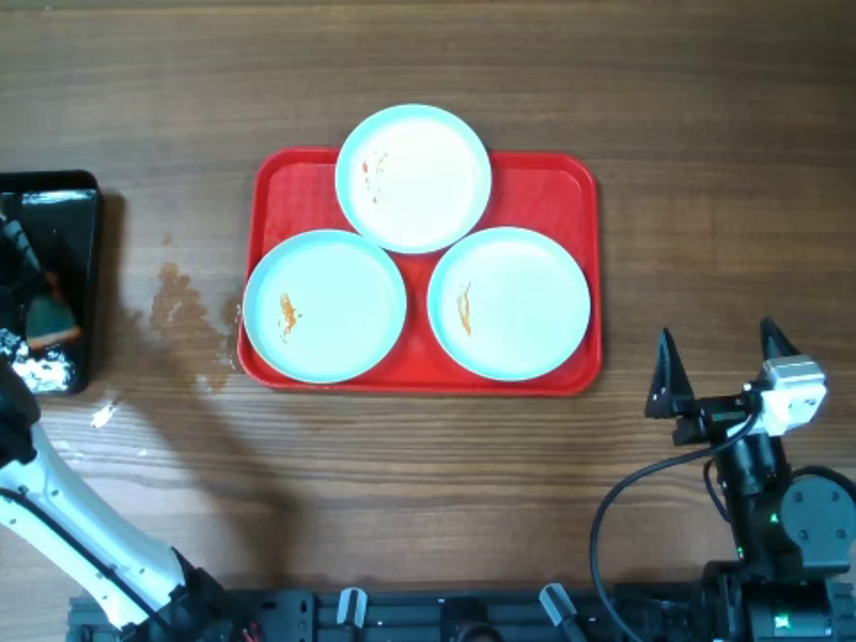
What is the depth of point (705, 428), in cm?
67.7
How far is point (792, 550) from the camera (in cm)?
59.5
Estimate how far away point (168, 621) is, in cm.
67.2
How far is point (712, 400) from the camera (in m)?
0.680
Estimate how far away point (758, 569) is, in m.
0.638
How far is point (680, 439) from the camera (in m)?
0.717
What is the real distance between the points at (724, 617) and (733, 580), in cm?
3.1
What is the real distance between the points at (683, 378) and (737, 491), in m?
0.103
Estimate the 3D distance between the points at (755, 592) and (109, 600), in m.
0.510
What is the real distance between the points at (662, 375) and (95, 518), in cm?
48.8
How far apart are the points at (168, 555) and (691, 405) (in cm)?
46.0
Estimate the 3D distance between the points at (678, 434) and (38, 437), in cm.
51.8
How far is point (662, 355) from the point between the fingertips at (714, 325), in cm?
5.7
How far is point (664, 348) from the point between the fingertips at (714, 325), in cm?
5.8
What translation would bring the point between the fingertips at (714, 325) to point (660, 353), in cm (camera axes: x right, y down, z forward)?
-5.1, 2.6, -0.9
